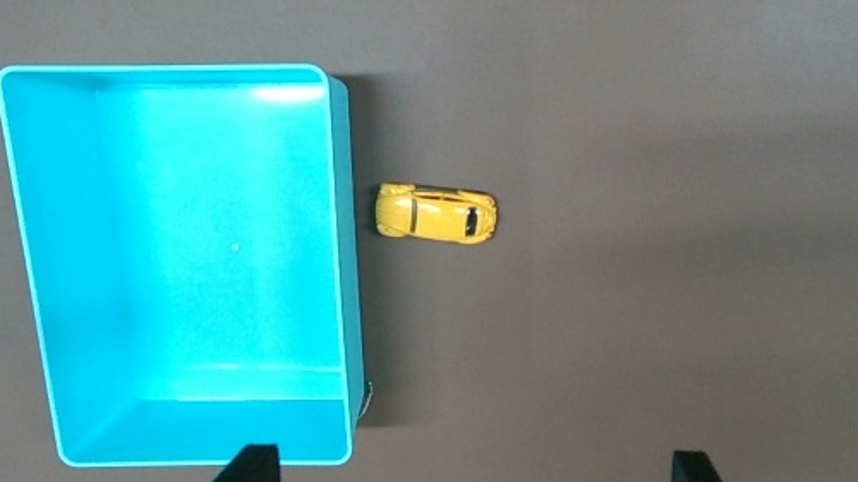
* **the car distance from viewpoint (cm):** 57.6
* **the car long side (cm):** 11.0
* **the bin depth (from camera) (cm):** 57.0
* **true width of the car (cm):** 4.4
